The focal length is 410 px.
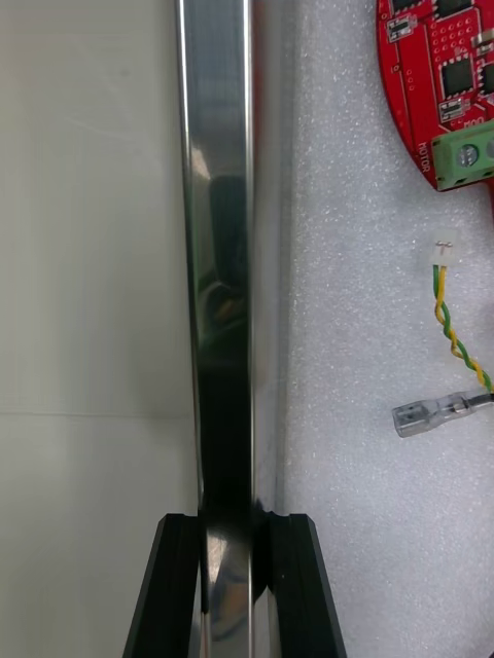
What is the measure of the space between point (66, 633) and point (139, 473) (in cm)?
7.8

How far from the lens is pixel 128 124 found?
0.103m

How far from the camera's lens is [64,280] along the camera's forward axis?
0.372 ft

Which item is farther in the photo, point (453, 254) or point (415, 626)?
point (415, 626)

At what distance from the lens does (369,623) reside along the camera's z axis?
0.135 meters

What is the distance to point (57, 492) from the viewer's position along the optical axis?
5.23 inches

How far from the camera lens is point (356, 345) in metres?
0.109

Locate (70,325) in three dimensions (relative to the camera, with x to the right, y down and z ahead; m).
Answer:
(-0.048, -0.001, 0.117)

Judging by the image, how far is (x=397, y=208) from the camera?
3.90 inches

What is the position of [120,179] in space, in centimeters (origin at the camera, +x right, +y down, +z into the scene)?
(-3.1, -3.9, 10.6)

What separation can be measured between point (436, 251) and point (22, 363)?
0.392 feet

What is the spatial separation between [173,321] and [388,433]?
6.9 cm

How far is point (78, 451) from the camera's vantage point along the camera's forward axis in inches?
5.03

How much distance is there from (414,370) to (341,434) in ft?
0.088

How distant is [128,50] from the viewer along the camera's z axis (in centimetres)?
9.8

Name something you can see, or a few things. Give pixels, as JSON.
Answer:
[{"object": "board", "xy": [444, 83]}, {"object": "yellow twisted cable", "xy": [449, 324]}]

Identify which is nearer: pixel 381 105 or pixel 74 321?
pixel 381 105

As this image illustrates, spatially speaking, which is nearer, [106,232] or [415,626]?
[106,232]
